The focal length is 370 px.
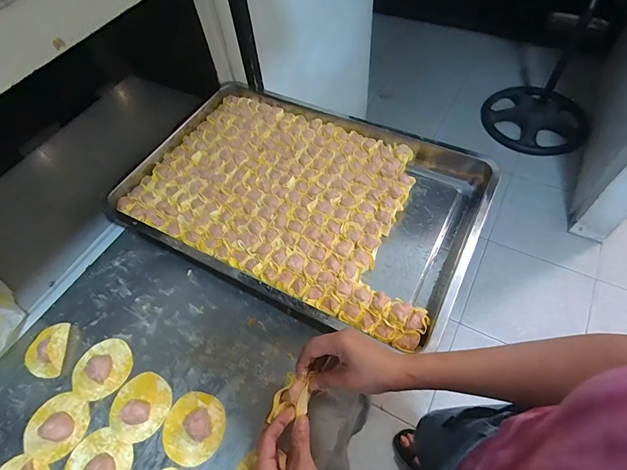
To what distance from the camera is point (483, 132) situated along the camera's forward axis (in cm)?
174.8

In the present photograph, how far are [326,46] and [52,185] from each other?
1.01 m

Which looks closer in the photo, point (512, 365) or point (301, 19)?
point (512, 365)

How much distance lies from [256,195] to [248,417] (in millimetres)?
342

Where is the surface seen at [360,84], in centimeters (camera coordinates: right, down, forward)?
(19.5, -61.9, 151.7)

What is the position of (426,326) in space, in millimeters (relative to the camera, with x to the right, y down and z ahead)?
(149, 121, 486)

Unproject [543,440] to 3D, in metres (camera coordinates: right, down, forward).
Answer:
(0.139, 0.125, 0.223)

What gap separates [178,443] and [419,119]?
192.8 centimetres

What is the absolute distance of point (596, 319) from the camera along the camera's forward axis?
1256 mm

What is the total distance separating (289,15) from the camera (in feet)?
3.96

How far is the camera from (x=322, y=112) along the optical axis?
0.73 m

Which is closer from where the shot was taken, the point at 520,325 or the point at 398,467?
the point at 398,467

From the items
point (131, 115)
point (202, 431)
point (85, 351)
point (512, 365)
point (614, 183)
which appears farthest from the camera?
point (614, 183)

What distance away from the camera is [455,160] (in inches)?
25.35

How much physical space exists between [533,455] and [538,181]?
163.6 cm

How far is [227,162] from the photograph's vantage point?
0.68m

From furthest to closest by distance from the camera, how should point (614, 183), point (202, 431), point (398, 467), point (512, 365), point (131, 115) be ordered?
point (614, 183)
point (398, 467)
point (131, 115)
point (202, 431)
point (512, 365)

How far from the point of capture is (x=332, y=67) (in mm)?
1416

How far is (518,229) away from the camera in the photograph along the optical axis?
4.877 ft

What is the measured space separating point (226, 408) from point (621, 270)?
1503mm

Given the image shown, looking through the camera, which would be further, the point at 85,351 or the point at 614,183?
the point at 614,183

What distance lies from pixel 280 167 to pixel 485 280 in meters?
1.04

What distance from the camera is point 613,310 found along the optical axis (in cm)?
126.8
